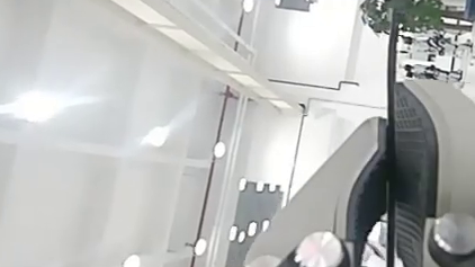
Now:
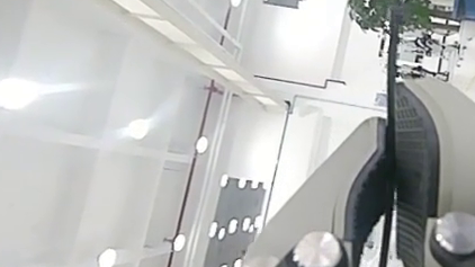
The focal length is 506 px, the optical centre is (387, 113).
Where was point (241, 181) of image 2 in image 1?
[259, 185]
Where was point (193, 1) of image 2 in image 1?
[206, 9]
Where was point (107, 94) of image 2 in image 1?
[126, 103]
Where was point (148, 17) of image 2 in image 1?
[163, 27]
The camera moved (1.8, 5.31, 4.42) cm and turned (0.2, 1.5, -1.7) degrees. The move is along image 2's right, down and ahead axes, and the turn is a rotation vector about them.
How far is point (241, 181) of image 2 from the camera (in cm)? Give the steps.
Same point in image 1: (259, 185)
Lens distortion: small
Without the rotation = (259, 185) rotated by (-0.2, -1.5, 1.7) degrees = (243, 183)
Shift in x = 243 - 241 = 2 px, too small to triangulate
Estimated depth ~ 913.3 cm
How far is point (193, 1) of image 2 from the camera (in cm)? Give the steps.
Same point in image 1: (206, 9)
Lens distortion: small
Without the rotation = (206, 9) rotated by (-0.2, -1.5, 1.7) degrees = (194, 4)
Shift in y = 4 - 1 = 3 px, too small to triangulate
Estimated depth ~ 808.9 cm
